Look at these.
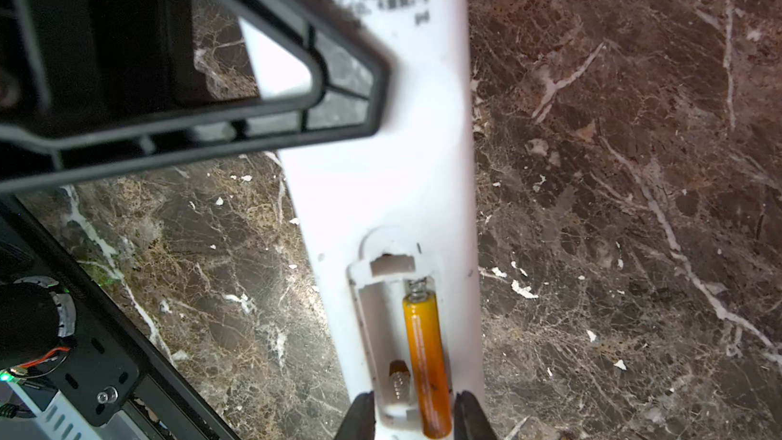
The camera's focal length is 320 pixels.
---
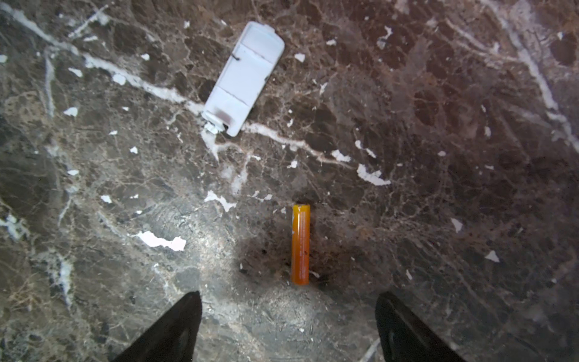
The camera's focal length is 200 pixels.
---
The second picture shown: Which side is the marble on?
right
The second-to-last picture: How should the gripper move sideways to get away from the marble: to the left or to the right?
left
